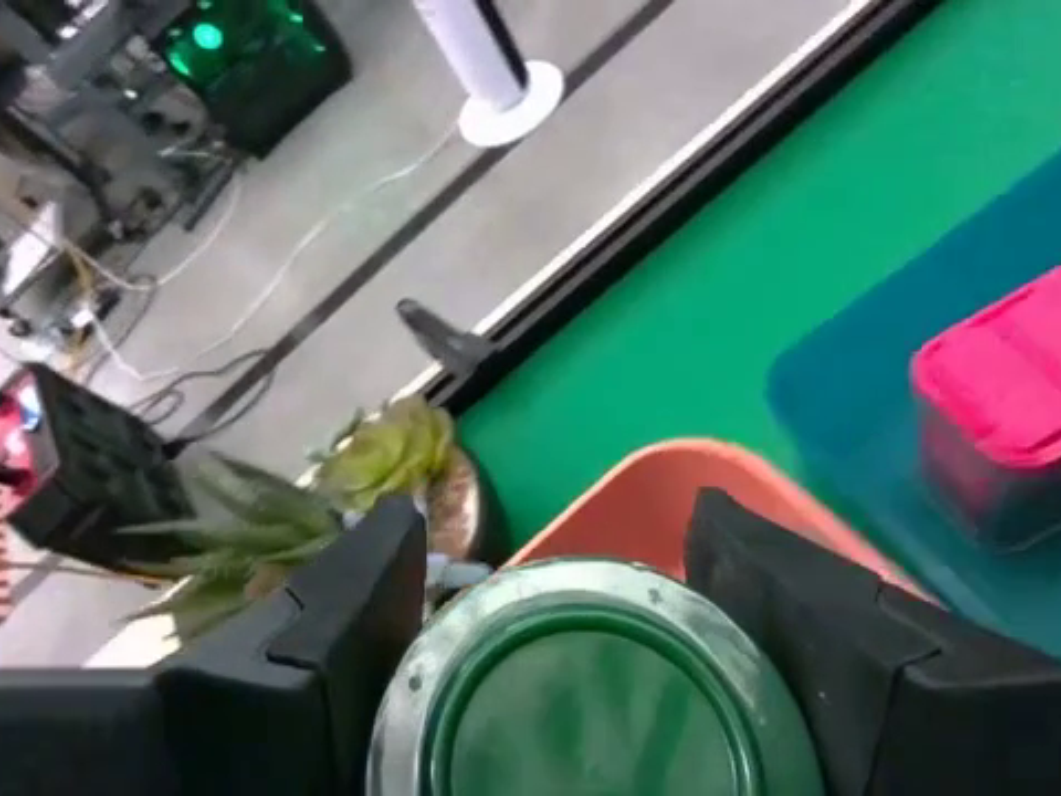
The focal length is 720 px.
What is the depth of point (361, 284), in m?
2.048
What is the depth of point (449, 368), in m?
0.404
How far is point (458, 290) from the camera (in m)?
1.819
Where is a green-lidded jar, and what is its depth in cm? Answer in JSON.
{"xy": [580, 686], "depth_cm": 7.2}
